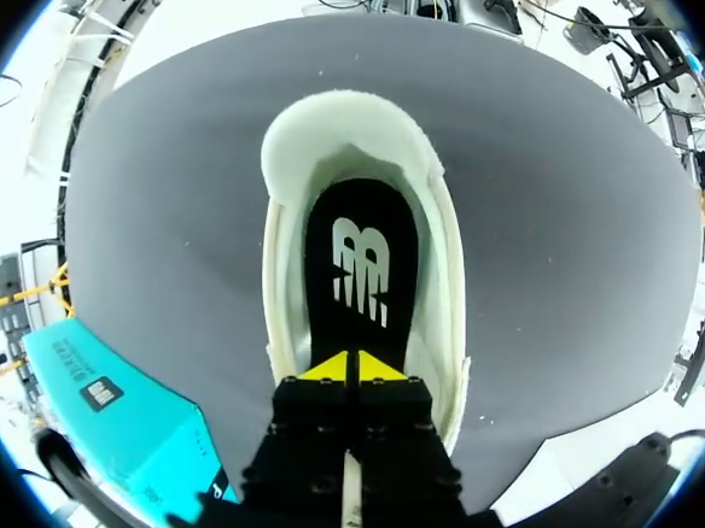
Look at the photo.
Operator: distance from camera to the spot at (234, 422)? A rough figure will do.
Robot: 9 in.
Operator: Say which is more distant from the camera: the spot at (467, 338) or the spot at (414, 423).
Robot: The spot at (467, 338).
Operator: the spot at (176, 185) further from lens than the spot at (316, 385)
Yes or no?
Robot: Yes.
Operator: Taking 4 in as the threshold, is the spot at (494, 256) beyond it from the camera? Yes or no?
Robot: Yes.
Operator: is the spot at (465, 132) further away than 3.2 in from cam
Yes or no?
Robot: Yes.
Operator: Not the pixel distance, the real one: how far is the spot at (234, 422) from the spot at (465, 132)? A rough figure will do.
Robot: 14 in.
